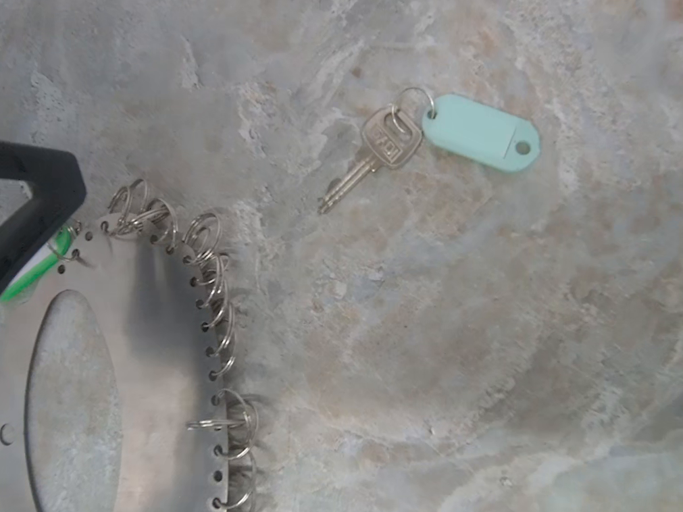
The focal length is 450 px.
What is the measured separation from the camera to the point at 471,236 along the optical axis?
186mm

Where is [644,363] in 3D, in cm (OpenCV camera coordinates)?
(11.7, 3.9, 16.0)

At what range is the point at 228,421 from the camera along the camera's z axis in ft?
0.647

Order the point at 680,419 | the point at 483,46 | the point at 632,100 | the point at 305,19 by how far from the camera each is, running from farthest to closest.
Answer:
1. the point at 305,19
2. the point at 483,46
3. the point at 632,100
4. the point at 680,419

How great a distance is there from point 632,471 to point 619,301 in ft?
0.198

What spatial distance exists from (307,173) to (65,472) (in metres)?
0.165

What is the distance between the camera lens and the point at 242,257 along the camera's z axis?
0.209 m

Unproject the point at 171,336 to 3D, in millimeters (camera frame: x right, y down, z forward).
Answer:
(-74, 35, 211)

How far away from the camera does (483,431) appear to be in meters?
0.171

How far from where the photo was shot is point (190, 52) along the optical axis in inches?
9.23

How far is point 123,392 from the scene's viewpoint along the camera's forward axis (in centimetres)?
21.2

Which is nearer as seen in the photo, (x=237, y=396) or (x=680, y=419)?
(x=680, y=419)

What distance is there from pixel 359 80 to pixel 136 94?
0.357ft

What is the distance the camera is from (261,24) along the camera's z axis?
0.228m

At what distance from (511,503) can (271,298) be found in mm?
126

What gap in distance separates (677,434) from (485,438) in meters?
0.071

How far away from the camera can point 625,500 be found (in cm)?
15.3

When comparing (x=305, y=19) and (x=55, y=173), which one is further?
(x=305, y=19)

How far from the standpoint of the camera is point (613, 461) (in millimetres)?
157

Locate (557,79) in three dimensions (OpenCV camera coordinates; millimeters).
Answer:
(92, -69, 188)

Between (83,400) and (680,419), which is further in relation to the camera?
(83,400)

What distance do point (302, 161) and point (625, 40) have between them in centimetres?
14.5

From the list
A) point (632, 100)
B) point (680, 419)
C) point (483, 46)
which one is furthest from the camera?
point (483, 46)
